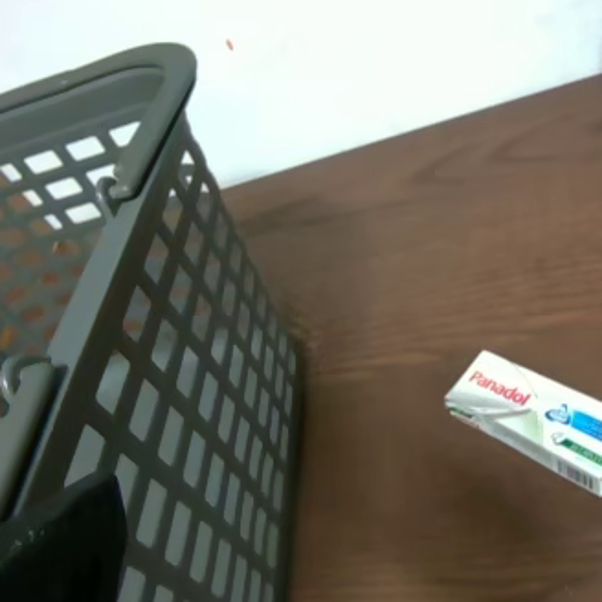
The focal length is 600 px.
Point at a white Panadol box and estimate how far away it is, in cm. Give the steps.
Pixel: (549, 421)
Edges: (524, 452), (558, 384)
Size in pixels = sqrt((558 - 524)**2 + (452 - 384)**2) = 76 px
Real size ~ 5.0 cm
Distance from the camera = focal length * real size / size in pixels = 600 * 5.0 / 76 = 39.5 cm
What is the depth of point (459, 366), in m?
0.475
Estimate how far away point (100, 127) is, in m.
0.377
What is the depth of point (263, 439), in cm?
37.7
